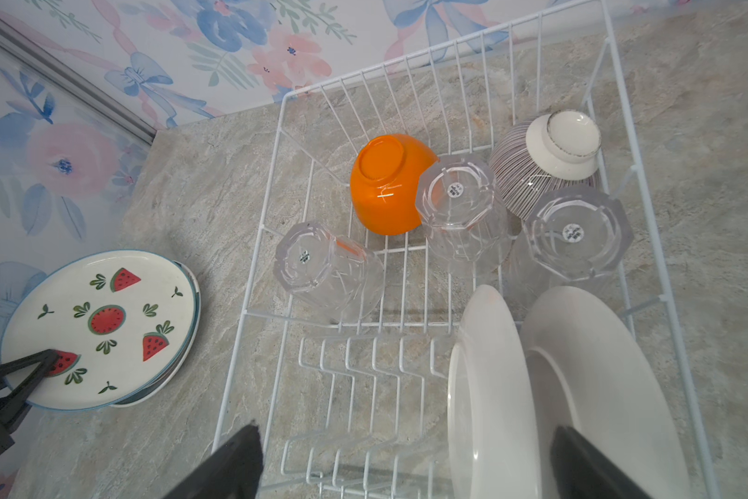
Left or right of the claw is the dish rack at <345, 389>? left
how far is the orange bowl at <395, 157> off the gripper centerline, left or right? 0.008 meters left
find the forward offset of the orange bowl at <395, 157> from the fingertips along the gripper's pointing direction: 0.281 meters
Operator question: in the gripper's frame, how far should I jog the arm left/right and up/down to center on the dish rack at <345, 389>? 0.066 meters left; 0.188 meters down
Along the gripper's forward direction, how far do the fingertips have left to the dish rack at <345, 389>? 0.195 meters
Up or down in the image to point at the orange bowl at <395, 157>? up
